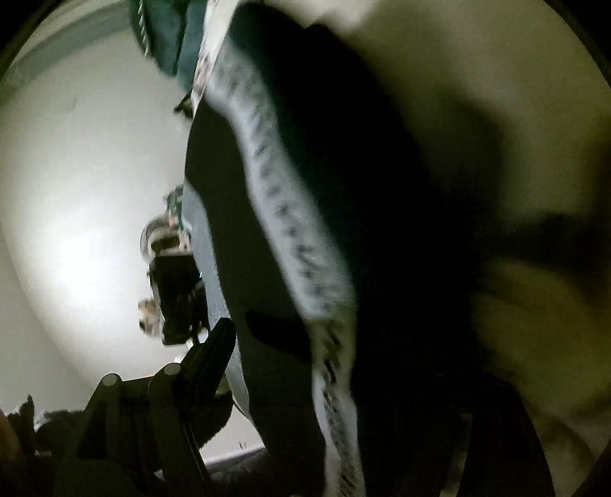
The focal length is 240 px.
The z-distance from the camera to the point at 162,200 is 1.59 meters.
The point at 123,366 lies at roughly 1.37 meters from the camera.
From the lens, the point at 146,259 is about 1.54 meters away.
The point at 163,87 lies at roughly 1.28 meters from the camera.
